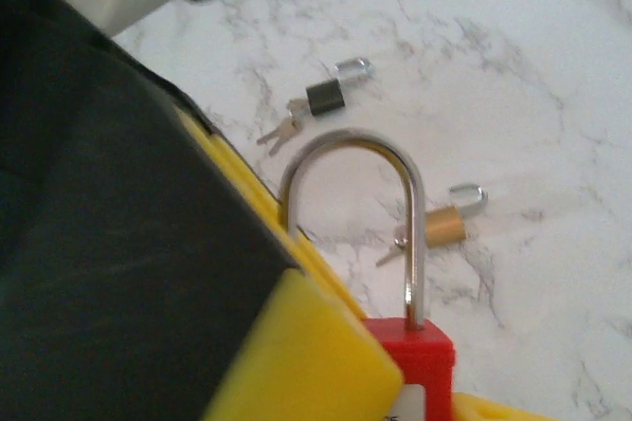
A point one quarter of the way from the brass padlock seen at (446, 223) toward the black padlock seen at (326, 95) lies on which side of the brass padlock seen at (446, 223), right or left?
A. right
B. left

B. left

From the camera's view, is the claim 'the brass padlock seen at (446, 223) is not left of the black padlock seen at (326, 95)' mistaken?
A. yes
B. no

B. no

